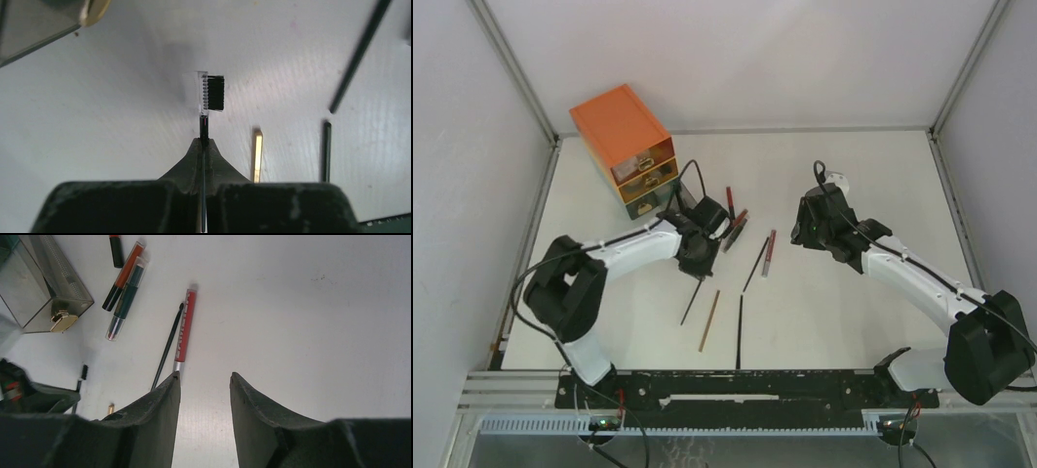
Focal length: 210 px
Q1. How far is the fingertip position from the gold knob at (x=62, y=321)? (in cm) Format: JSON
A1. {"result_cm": 24.6}

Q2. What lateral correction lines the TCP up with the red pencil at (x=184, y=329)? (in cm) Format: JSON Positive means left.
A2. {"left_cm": 2.7}

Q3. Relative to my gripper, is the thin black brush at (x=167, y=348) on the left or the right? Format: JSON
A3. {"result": "left"}

